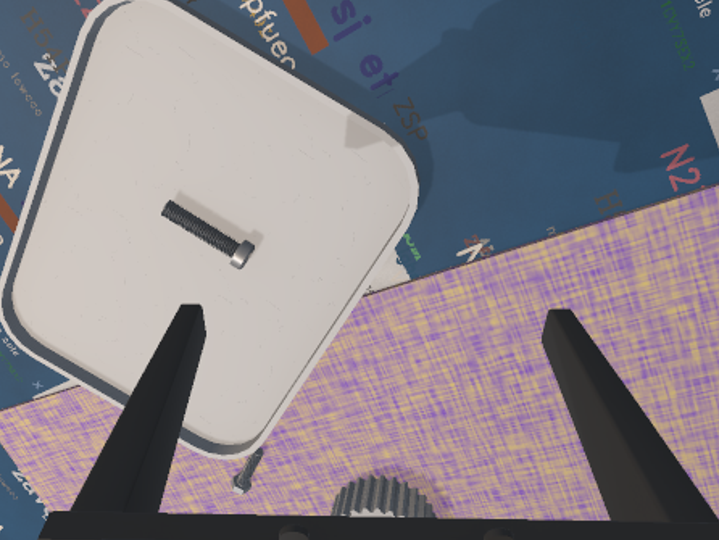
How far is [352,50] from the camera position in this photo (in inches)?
8.45

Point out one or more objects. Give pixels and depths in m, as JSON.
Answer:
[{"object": "bolt", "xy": [208, 234], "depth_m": 0.239}, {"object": "tray", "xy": [231, 170], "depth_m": 0.235}]

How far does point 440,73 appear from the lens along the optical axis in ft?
0.70

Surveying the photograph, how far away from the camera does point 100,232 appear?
0.26 metres

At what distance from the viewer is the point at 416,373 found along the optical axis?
0.874ft

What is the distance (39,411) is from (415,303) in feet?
0.71

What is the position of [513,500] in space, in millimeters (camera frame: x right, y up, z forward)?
(73, -110, 288)

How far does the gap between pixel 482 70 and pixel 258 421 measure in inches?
7.55

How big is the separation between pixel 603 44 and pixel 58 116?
0.21 meters

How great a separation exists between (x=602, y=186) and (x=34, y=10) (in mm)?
236

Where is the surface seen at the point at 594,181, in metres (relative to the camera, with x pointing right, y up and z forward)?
(0.088, 0.034, 0.222)

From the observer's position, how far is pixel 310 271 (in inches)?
9.82

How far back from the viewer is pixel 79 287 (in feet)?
0.89

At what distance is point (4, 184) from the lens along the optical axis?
261 mm

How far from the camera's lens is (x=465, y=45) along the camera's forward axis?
0.21m
